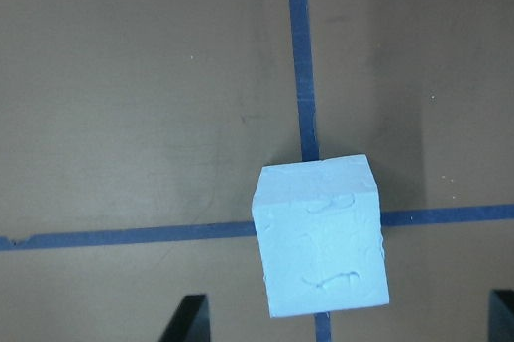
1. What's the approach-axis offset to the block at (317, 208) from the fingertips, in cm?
Something like 5.5 cm.
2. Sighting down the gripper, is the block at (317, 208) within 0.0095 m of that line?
nope
